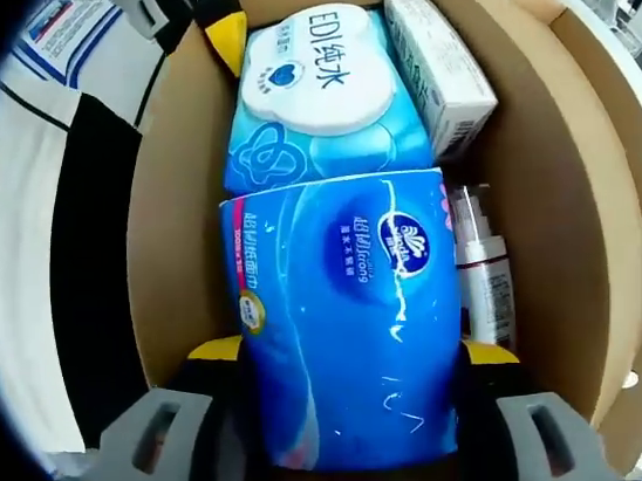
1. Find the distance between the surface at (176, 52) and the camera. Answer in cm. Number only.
8.4
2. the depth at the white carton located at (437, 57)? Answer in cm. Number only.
8.3
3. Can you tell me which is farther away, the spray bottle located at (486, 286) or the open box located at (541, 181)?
spray bottle
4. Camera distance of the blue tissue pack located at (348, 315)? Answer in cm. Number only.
7.9
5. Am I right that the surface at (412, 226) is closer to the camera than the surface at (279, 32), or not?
Yes.
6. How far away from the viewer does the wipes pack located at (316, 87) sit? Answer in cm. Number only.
9.4
